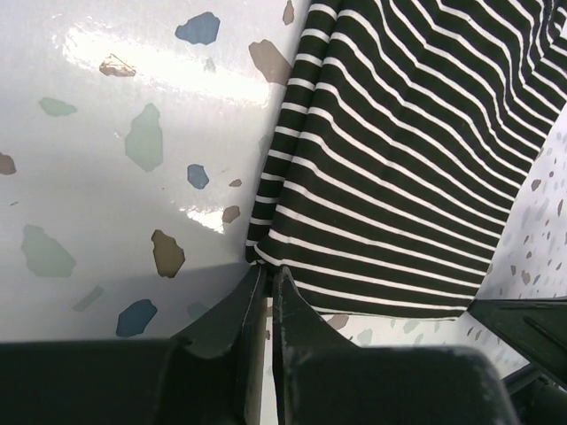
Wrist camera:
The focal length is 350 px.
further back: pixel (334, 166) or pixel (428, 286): pixel (428, 286)
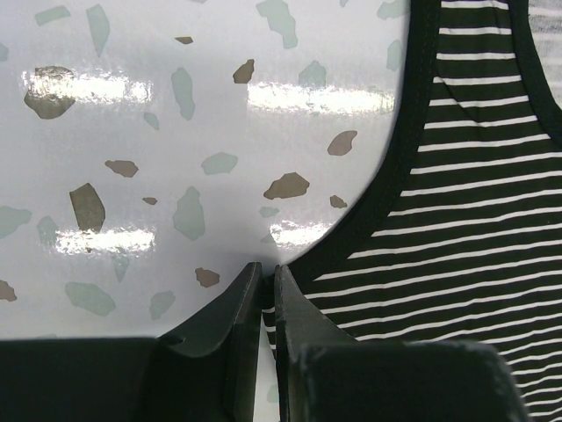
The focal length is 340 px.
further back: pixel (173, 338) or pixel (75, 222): pixel (75, 222)
